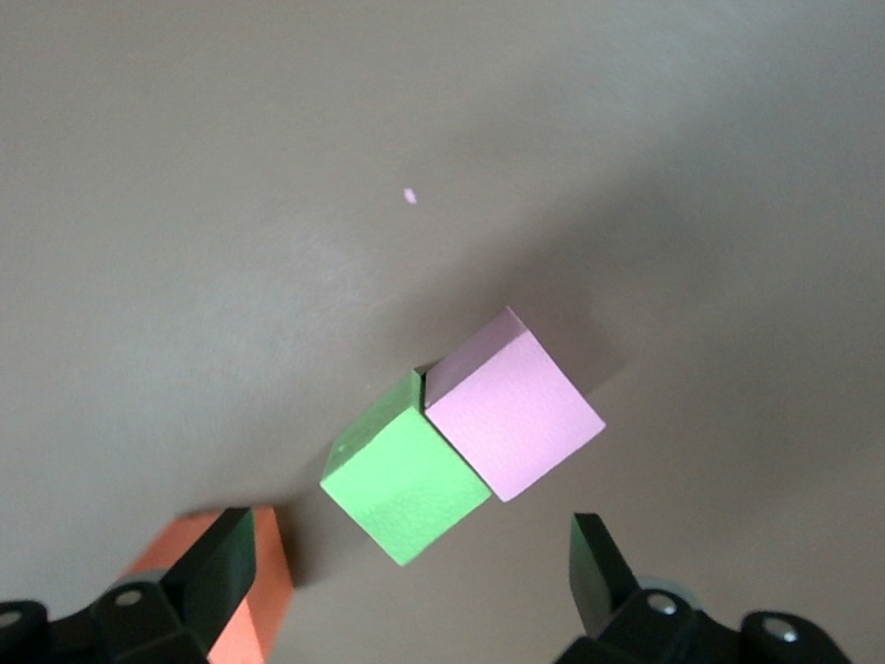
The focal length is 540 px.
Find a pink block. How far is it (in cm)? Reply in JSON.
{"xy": [502, 401], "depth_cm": 24.4}
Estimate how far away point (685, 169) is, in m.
0.286
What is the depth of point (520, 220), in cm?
28.9
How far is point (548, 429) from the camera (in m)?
0.247
